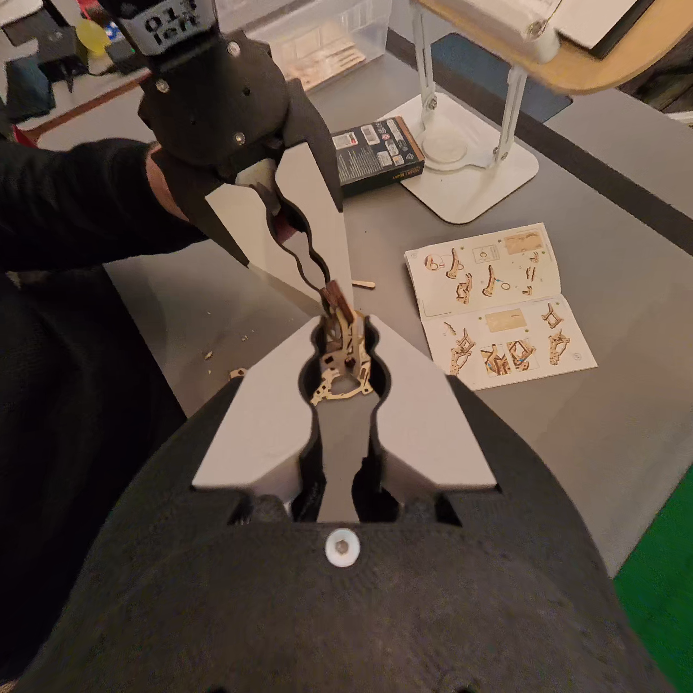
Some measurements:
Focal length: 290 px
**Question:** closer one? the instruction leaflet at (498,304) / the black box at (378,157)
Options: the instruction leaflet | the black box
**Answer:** the instruction leaflet

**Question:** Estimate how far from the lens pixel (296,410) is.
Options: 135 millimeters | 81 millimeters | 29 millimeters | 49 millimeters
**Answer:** 81 millimeters

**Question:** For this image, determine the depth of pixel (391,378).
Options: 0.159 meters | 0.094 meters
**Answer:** 0.094 meters

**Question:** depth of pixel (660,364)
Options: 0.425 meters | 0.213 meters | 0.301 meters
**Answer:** 0.301 meters

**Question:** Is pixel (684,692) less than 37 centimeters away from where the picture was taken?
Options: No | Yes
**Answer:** Yes

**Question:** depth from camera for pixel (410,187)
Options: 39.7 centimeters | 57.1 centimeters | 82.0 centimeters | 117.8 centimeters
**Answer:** 39.7 centimeters

